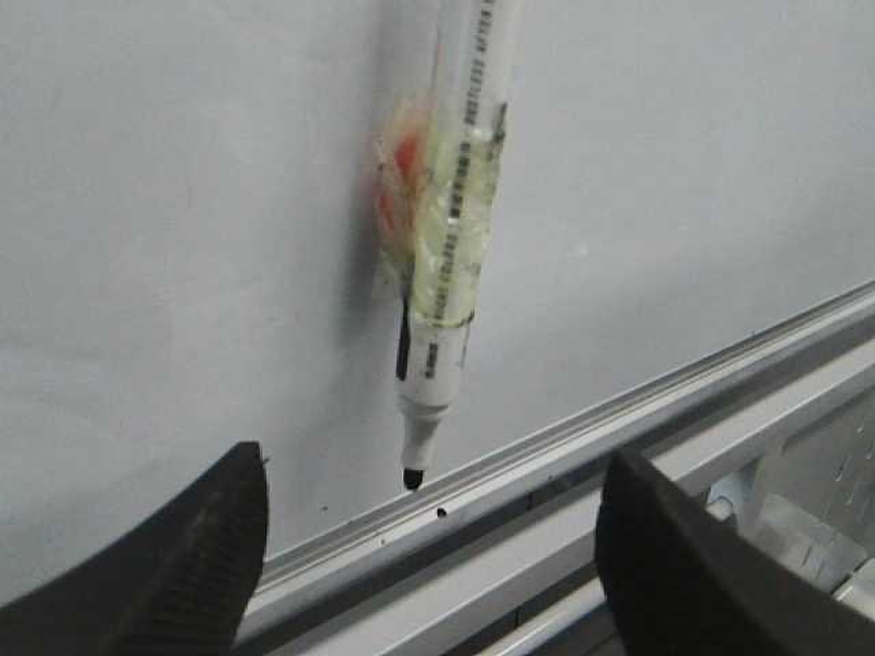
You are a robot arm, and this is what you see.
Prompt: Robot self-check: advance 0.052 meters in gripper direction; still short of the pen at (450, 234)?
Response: no

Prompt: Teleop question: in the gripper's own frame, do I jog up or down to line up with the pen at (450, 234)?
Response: up

